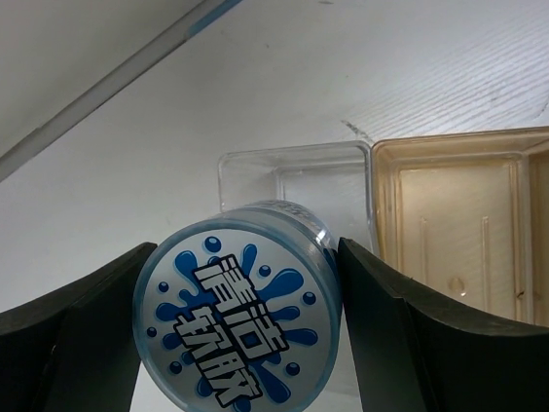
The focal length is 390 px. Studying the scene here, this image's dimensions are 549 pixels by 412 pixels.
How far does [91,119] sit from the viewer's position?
1.019 ft

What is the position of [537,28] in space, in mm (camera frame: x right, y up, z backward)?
(142, 95, -208)

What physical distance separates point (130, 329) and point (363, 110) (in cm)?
18.6

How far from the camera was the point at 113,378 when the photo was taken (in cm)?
10.2

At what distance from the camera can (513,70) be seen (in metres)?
0.213

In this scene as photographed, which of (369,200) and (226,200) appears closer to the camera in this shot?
(369,200)

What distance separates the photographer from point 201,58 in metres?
0.275

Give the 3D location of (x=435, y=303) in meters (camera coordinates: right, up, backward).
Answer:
(0.035, -0.021, -0.085)

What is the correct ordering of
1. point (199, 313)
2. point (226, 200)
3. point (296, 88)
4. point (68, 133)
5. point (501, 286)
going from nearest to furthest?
point (199, 313) → point (501, 286) → point (296, 88) → point (226, 200) → point (68, 133)

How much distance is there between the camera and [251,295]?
0.106 metres

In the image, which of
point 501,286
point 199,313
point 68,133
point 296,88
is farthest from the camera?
point 68,133

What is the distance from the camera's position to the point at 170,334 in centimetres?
11.0

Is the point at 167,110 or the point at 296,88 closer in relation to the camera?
the point at 296,88

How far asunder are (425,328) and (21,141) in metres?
0.394

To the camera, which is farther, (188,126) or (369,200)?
(188,126)

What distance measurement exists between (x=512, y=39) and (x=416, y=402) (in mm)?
214

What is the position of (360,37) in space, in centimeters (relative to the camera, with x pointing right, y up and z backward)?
(5.3, 10.5, -23.8)

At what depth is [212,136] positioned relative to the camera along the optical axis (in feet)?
0.900

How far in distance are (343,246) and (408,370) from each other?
0.065m

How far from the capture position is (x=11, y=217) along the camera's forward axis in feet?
1.139

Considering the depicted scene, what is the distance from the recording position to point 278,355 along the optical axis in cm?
10.7

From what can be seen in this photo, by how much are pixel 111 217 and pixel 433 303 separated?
0.915 ft

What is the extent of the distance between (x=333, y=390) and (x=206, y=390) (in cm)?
16.9
